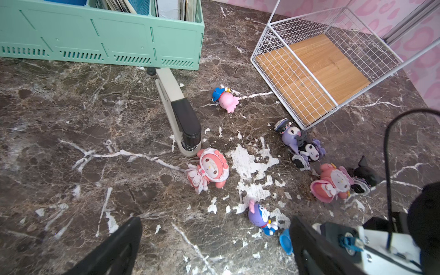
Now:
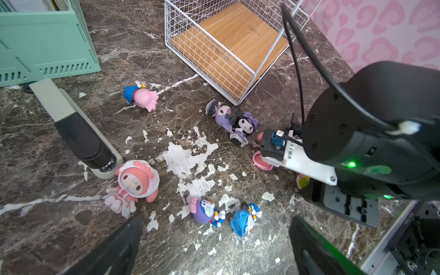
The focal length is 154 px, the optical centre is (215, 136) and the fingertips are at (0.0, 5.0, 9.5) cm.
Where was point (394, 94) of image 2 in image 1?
out of view
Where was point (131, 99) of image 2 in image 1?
[217, 98]
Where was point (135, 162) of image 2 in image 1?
[215, 151]
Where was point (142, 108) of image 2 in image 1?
[222, 108]
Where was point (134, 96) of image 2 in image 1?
[220, 97]
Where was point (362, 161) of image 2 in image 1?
out of view
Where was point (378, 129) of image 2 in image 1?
out of view
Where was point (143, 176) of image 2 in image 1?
[219, 164]
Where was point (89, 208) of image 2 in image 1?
[170, 174]
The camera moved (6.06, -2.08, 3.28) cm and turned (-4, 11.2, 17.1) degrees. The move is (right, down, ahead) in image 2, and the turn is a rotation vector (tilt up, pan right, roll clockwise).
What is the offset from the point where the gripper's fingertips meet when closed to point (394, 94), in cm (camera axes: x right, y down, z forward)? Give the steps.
Same point in image 1: out of view, so can't triangulate
Depth by eye ≈ 8.0 cm
Right of the camera ≈ 9.4 cm
Down from the camera ≈ -2.0 cm
Offset = (right, down, depth) - fingertips = (9.4, -2.0, 8.0) - (0.0, 5.0, 9.5) = (9.4, -7.0, -1.5) cm
Between the fingers? no
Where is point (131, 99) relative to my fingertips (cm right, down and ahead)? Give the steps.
Same point in image 1: (217, 98)
Lens distortion: small
Without the rotation = (217, 98) rotated by (4, -11.2, -17.1) degrees = (173, 91)
Parallax in x = 173 - 131 = 42 px
Pixels from centre = 173 - 215 = -42 px
Depth = (focal length × move right - pixels from centre × move ahead) / parallax = (154 × 6.06 - (-42) × 3.28) / 42 = (933.24 - (-137.76)) / 42 = 1071 / 42 = 25.5 cm
Right of the camera ≈ -13.8 cm
Down from the camera ≈ -5.8 cm
Offset = (right, down, depth) - fingertips = (-13.8, -5.8, 25.5) - (0.0, 5.0, 9.5) = (-13.8, -10.8, 16.0) cm
Between the fingers? no
